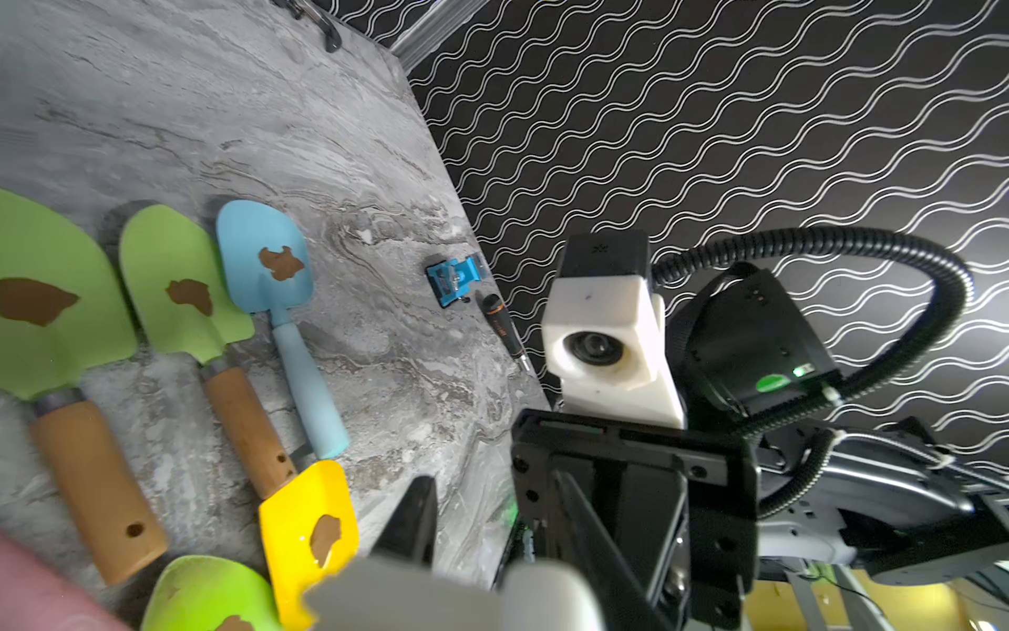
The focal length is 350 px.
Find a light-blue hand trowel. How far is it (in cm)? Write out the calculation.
Position in the image: (264, 251)
Edges: (252, 201), (301, 420)
Apparent size = √((301 − 252)² + (420 − 201)²) = 224 px
Physical size ≈ 17.0 cm
Depth = focal length × physical size ÷ apparent size = 350 × 17.0 ÷ 224 = 26.6 cm
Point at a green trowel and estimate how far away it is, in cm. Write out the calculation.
Position in the image: (170, 259)
Edges: (142, 210), (277, 489)
Apparent size = √((277 − 142)² + (489 − 210)²) = 310 px
Physical size ≈ 18.7 cm
Depth = focal length × physical size ÷ apparent size = 350 × 18.7 ÷ 310 = 21.1 cm
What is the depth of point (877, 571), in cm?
31.5
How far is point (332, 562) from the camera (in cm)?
25.9
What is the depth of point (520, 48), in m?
0.63
